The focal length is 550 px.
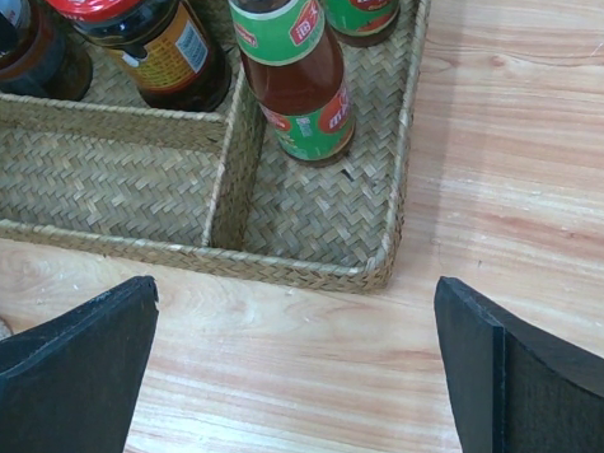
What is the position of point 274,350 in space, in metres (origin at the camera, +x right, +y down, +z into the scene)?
(-0.017, 0.078, 0.348)

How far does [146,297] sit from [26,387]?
59 millimetres

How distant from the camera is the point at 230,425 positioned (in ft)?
1.121

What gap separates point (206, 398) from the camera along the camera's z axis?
348 millimetres

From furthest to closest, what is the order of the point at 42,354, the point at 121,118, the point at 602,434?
the point at 121,118 > the point at 42,354 > the point at 602,434

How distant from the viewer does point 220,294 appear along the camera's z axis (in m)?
0.363

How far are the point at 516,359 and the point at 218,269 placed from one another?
0.851ft

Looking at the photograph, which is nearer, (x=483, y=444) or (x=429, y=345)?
(x=483, y=444)

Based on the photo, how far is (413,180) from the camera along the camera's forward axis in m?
0.359

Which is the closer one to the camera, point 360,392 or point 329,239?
point 360,392

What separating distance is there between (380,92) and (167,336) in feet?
0.719

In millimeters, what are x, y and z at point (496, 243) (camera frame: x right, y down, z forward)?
(122, 11, 339)

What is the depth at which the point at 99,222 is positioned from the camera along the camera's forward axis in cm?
39.1

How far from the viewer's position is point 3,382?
8.0cm

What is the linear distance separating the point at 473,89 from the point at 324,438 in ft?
0.807

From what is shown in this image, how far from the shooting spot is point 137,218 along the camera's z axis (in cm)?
38.6

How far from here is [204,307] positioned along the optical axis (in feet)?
1.192

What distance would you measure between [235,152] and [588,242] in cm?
22.3

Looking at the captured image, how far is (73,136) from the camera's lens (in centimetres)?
41.2

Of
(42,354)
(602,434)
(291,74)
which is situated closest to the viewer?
(602,434)

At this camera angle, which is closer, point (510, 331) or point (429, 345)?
point (510, 331)

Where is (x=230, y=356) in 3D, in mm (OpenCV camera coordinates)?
(-45, 83, 352)

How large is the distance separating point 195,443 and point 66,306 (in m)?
0.131
